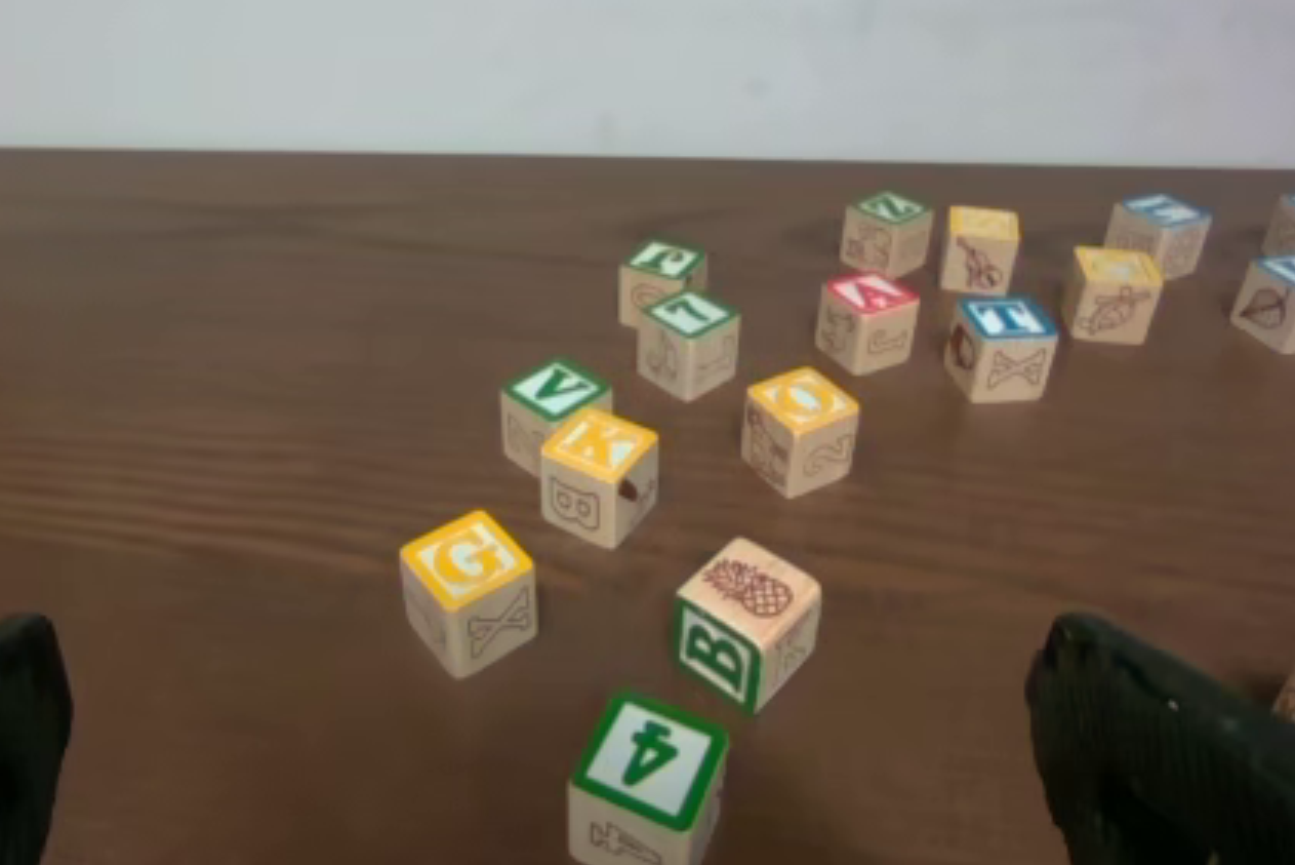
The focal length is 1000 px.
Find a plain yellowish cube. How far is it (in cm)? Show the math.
Pixel: (1118, 281)
Edges: (1107, 340), (1118, 251)
Size in the image = sqrt((1118 - 1107)^2 + (340 - 251)^2) = 90 px
Physical size ≈ 3.8 cm
Depth = focal length * physical size / size in the image = 1000 * 3.8 / 90 = 42.2 cm
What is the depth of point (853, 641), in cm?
29.8
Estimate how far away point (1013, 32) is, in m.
0.552
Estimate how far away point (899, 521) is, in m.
0.339
